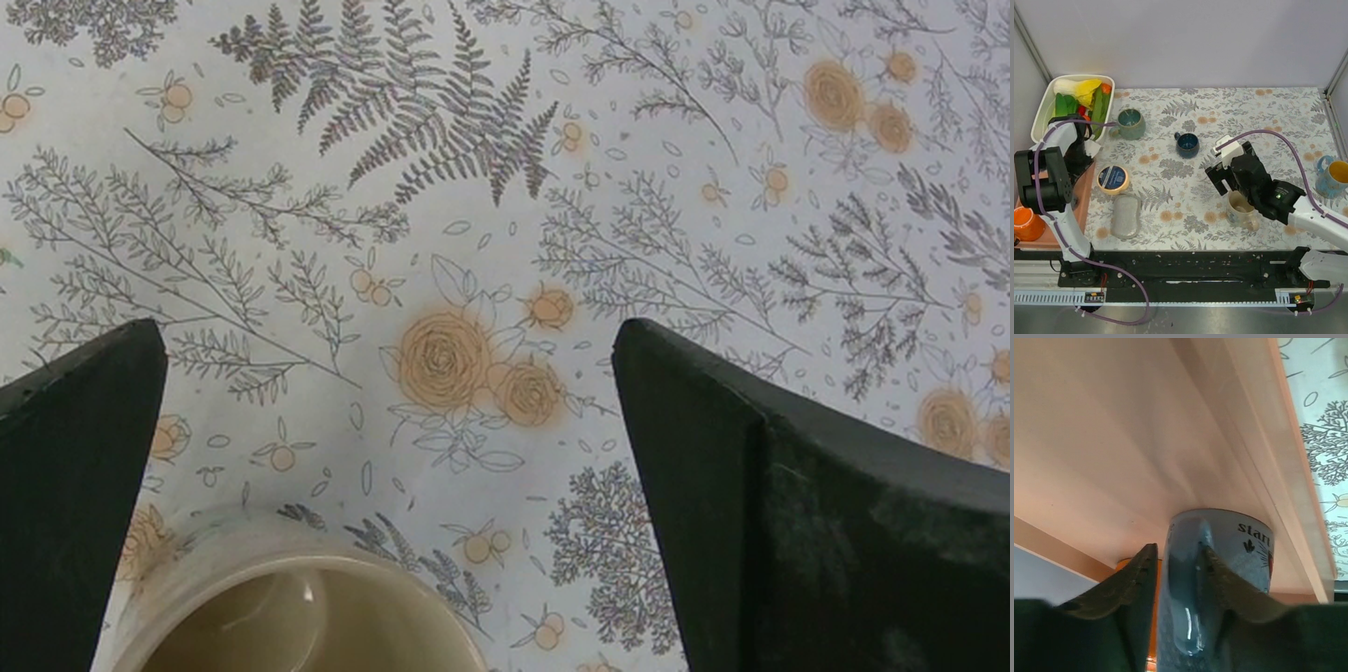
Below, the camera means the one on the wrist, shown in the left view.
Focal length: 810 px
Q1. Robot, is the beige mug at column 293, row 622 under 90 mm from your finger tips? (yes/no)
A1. no

